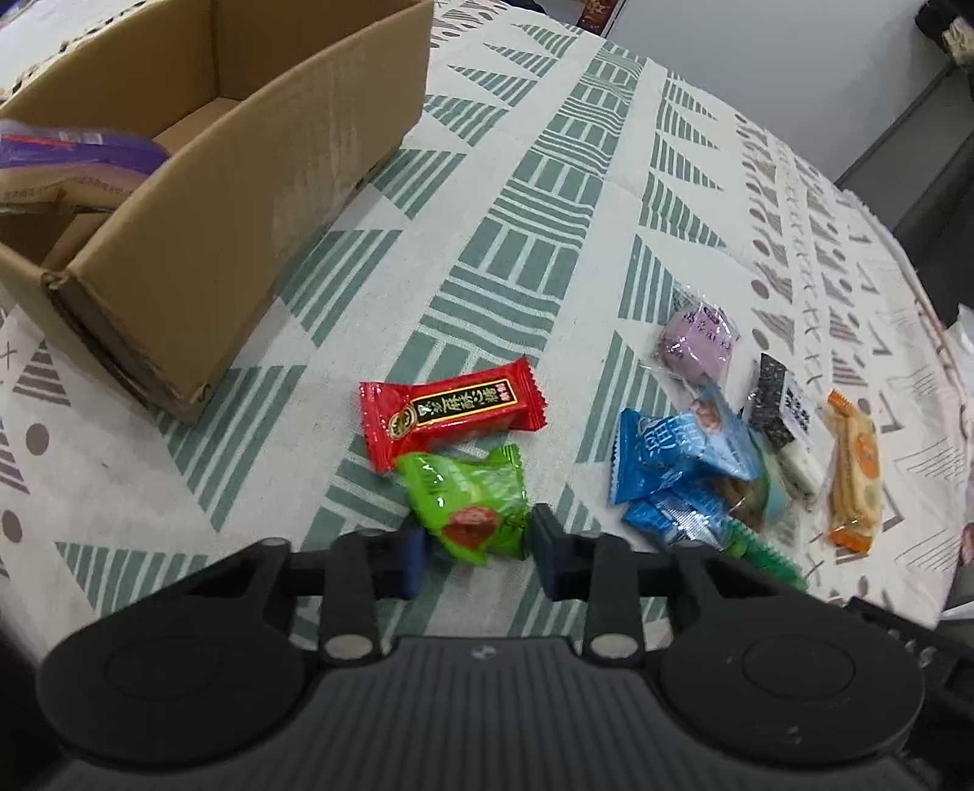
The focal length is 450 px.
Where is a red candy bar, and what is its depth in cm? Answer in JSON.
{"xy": [451, 417], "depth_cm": 16.0}
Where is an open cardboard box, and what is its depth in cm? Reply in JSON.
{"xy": [201, 201], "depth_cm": 9.1}
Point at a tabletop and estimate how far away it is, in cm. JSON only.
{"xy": [548, 201], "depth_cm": 24.2}
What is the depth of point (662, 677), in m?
0.051
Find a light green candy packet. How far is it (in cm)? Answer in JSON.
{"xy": [472, 502], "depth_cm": 13.4}
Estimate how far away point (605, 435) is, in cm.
18.9
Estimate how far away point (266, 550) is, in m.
0.087
